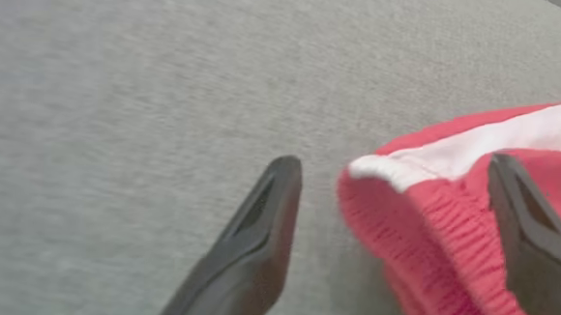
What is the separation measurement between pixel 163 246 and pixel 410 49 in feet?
0.50

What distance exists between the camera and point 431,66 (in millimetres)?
231

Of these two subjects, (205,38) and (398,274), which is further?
(205,38)

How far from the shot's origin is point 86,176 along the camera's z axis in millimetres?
159

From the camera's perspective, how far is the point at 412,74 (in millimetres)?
222

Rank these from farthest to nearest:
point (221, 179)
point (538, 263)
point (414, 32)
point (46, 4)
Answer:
1. point (414, 32)
2. point (46, 4)
3. point (221, 179)
4. point (538, 263)

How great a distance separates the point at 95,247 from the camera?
14.8 centimetres

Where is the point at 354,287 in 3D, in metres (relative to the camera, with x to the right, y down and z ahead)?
(0.024, 0.043, 0.156)

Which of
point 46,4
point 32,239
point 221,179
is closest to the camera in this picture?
point 32,239

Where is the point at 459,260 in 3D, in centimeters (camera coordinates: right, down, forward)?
(4.6, 2.7, 11.7)

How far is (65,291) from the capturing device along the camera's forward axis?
0.463 feet

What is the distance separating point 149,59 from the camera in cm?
19.0

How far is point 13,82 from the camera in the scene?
17.2 centimetres

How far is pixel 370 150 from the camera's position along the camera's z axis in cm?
18.8

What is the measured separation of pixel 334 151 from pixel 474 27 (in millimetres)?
149

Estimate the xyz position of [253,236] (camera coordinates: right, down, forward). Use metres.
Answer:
(-0.004, 0.013, 0.085)

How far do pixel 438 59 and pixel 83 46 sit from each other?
0.525 feet

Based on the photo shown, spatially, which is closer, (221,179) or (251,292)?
(251,292)

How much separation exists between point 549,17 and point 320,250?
0.29 m

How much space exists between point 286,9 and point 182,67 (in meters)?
0.07

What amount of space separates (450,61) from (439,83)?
0.02 metres

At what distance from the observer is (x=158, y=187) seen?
0.16 m

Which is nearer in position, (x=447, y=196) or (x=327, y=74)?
(x=447, y=196)
